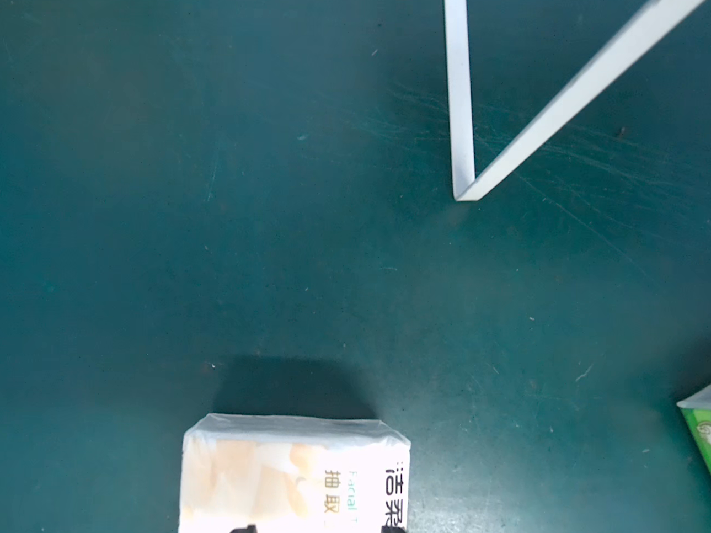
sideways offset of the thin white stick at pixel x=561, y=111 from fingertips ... right 79 millimetres
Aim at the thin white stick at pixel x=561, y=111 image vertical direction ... up
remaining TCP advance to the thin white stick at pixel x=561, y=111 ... 74 millimetres
